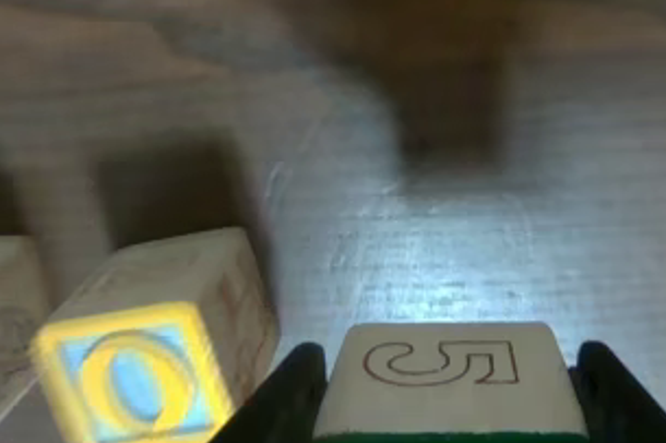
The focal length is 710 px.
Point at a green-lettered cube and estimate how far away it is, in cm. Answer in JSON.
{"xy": [448, 422], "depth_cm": 7.0}
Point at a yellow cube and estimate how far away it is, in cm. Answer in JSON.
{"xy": [158, 343], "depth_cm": 11.8}
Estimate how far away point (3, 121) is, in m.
0.139
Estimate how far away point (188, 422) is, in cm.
12.3
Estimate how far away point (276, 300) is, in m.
0.149
